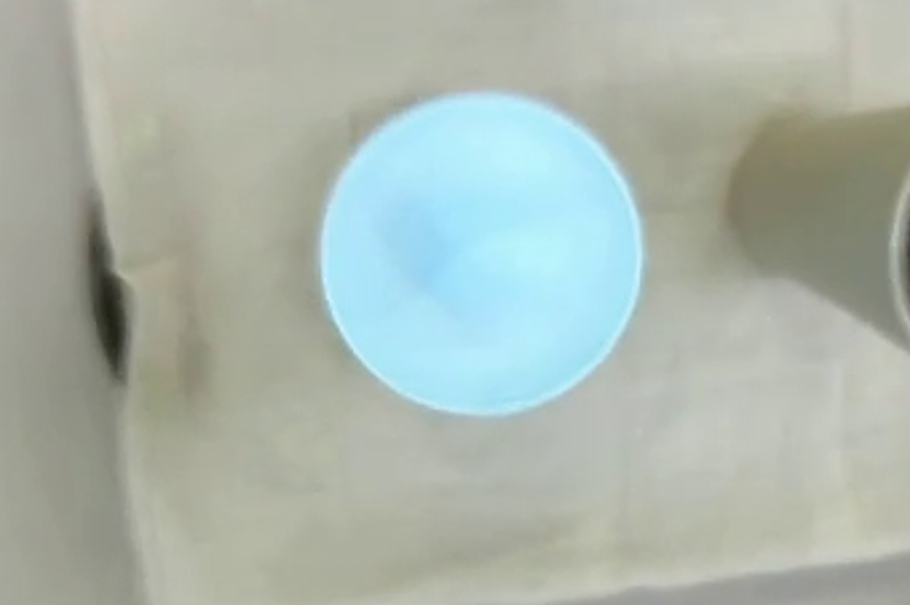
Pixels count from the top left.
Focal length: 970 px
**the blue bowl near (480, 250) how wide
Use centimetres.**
approximately 11.7 centimetres

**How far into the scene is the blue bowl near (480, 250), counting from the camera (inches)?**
approximately 14.3 inches

